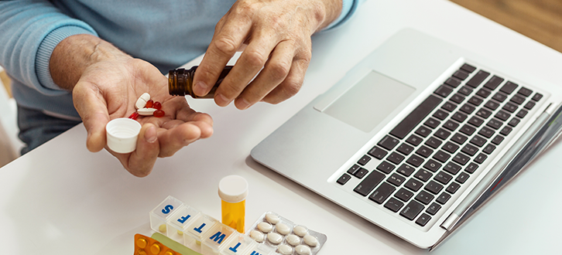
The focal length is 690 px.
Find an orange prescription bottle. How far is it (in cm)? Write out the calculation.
Position in the image: (233, 201)
Opposite edges: (231, 175), (238, 231)
Span in pixels = √((238 - 231)² + (231 - 175)²) = 56 px
Real span ≈ 5.7 cm
Distance from the camera = focal length · real span / span in pixels = 690 · 5.7 / 56 = 70.2 cm
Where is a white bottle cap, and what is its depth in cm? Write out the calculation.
Position in the image: (122, 134)
Opposite edges: (115, 151), (128, 118)
Span in pixels = √((128 - 115)² + (151 - 118)²) = 35 px
Real span ≈ 3.8 cm
Distance from the camera = focal length · real span / span in pixels = 690 · 3.8 / 35 = 74.9 cm
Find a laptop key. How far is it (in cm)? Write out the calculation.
Position in the image: (416, 117)
Opposite edges: (393, 135), (438, 97)
Span in pixels = √((438 - 393)² + (135 - 97)²) = 59 px
Real span ≈ 7.5 cm
Distance from the camera = focal length · real span / span in pixels = 690 · 7.5 / 59 = 87.7 cm
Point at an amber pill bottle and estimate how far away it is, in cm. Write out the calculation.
Position in the image: (186, 82)
Opposite edges: (168, 83), (225, 76)
Span in pixels = √((225 - 168)² + (83 - 76)²) = 57 px
Real span ≈ 6.6 cm
Distance from the camera = focal length · real span / span in pixels = 690 · 6.6 / 57 = 79.9 cm
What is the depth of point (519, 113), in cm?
90.1
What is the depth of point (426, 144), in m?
0.849
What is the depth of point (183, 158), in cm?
84.4
